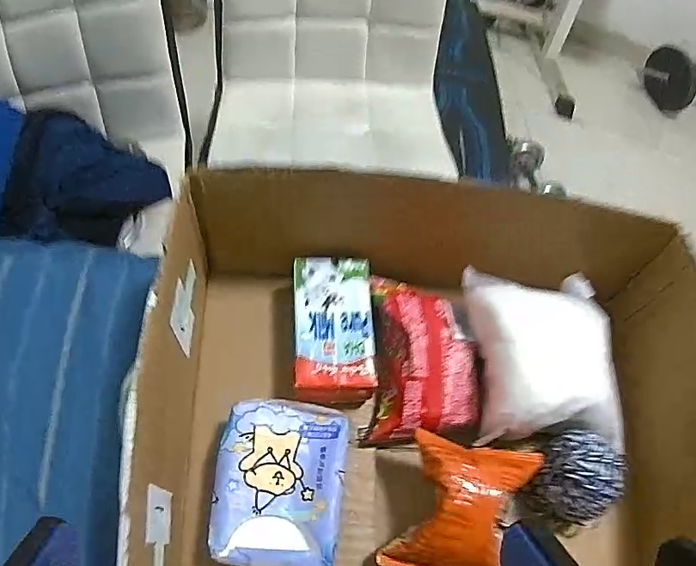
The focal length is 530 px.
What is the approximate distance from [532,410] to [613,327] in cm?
14.9

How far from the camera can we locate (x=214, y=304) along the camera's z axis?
339mm

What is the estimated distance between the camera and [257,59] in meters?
0.859

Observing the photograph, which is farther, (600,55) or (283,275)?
(600,55)

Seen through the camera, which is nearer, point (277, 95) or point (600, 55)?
point (277, 95)

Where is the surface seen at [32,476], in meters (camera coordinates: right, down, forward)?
(-0.194, 0.114, 0.266)

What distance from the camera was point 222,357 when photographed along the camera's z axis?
12.67 inches

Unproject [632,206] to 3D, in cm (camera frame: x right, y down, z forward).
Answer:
(88.5, -26.7, 146.4)

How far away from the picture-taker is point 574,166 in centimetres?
149.2

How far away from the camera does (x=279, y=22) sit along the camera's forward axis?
2.658ft

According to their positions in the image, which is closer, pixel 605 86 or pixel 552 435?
pixel 552 435

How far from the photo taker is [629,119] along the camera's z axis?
1.707 metres

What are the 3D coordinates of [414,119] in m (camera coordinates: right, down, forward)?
(0.119, -0.286, 0.889)

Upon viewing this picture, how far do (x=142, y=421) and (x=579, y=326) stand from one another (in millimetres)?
249

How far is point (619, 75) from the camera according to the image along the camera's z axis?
1.859m

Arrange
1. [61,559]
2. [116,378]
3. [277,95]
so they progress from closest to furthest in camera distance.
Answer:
[61,559]
[116,378]
[277,95]

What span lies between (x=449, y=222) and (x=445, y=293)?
0.230 feet

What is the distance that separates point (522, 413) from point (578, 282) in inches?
4.56

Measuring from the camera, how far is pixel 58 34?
0.623 metres

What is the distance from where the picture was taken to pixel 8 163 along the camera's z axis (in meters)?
0.628

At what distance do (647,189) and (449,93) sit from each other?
0.753m

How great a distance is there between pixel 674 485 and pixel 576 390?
0.346 feet

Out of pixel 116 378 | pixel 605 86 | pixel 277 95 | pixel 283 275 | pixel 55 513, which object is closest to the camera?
pixel 55 513
